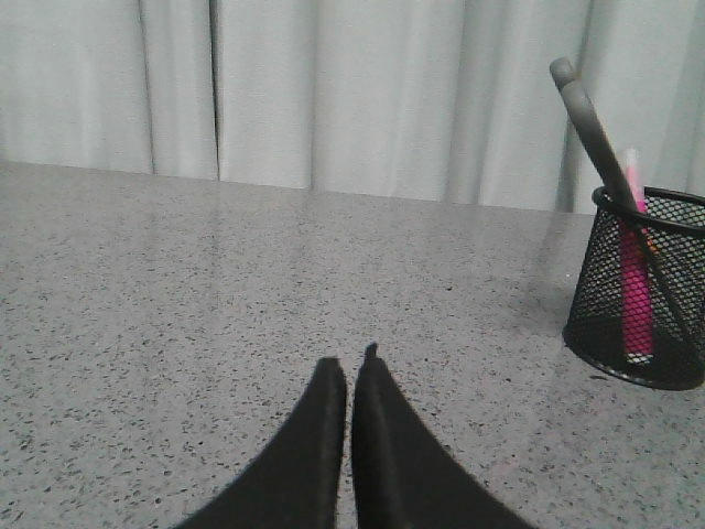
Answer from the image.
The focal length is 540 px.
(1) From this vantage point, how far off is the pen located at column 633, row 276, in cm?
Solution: I'd estimate 30.3 cm.
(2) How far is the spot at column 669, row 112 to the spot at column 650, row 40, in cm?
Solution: Roughly 8.1 cm in a straight line.
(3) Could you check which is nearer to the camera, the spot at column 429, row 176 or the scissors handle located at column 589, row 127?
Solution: The scissors handle located at column 589, row 127 is closer to the camera.
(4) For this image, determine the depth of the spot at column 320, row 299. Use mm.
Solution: Roughly 374 mm from the viewpoint.
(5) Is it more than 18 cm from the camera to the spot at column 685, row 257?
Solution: Yep
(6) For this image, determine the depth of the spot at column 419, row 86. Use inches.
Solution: Estimated at 22.8 in.
